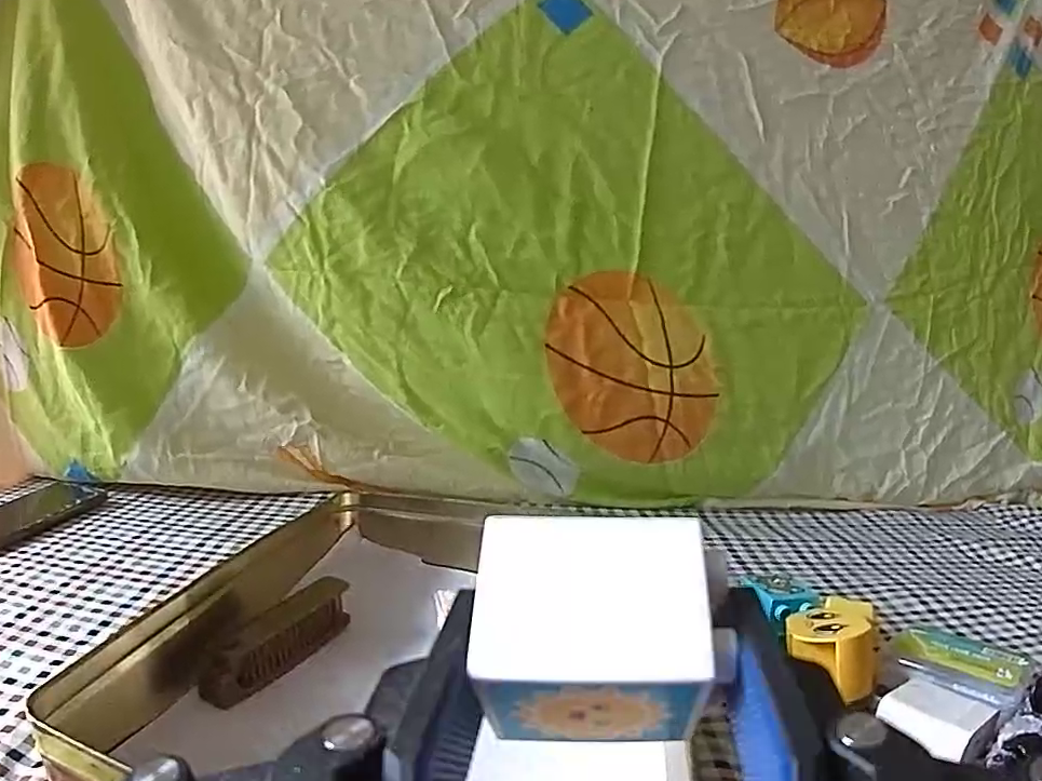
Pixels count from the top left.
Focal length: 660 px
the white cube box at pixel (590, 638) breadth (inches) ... 1.5
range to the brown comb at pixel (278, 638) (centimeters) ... 25.0
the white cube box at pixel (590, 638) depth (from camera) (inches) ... 3.9
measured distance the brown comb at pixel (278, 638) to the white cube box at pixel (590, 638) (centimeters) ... 21.1
